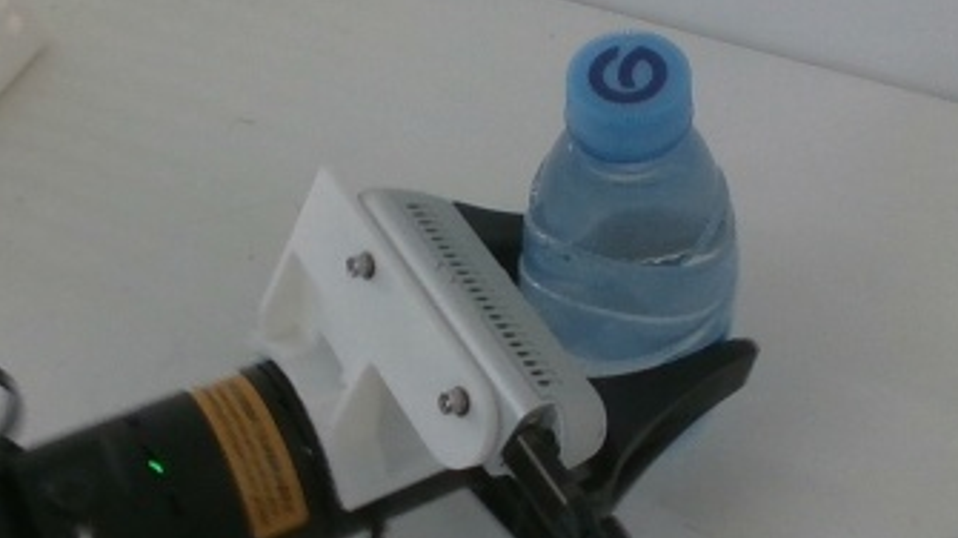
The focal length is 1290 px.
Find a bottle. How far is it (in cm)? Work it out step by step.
Location: (630, 238)
Edges: (527, 204), (730, 204)
Span in the image = 730 − 527 = 203 px
Physical span ≈ 5.5 cm
Depth = focal length × physical span ÷ span in the image = 1290 × 5.5 ÷ 203 = 35.0 cm
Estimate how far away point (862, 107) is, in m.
0.516
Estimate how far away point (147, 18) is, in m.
0.605
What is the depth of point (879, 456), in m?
0.428
